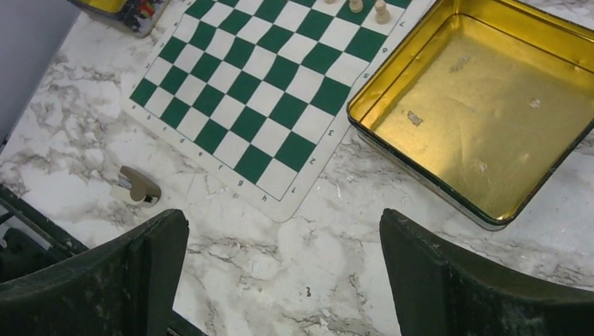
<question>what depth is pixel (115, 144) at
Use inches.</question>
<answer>20.6 in.</answer>
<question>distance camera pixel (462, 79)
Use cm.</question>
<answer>36.9 cm.</answer>
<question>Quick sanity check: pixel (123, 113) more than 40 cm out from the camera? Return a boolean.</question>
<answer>True</answer>
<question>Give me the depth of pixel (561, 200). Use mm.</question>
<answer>314 mm.</answer>
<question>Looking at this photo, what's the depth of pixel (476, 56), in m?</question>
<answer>0.371 m.</answer>
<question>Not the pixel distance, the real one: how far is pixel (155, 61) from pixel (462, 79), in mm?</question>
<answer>415 mm.</answer>
